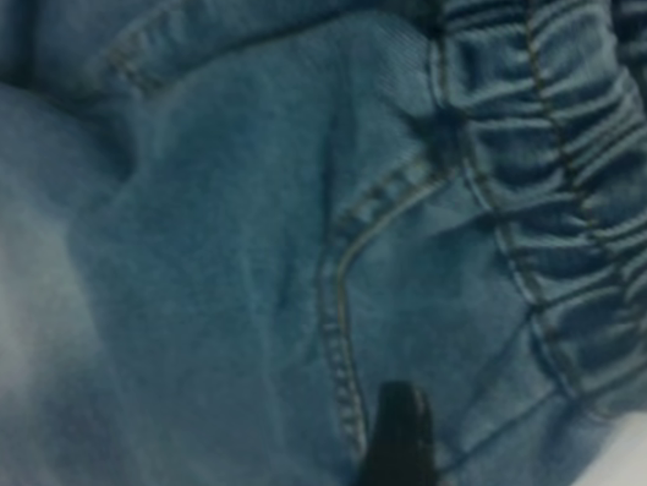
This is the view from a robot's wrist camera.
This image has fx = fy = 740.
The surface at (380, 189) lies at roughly one hundred ninety-three millimetres from the camera.
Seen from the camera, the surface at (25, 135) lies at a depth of three hundred seven millimetres.
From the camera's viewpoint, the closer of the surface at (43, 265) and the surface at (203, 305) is the surface at (203, 305).
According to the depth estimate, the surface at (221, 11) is two hundred thirty-nine millimetres from the camera.
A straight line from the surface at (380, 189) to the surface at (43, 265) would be one hundred ninety-four millimetres long.
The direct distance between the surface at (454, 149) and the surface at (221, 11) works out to one hundred three millimetres.
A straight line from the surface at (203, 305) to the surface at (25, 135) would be one hundred ten millimetres long.
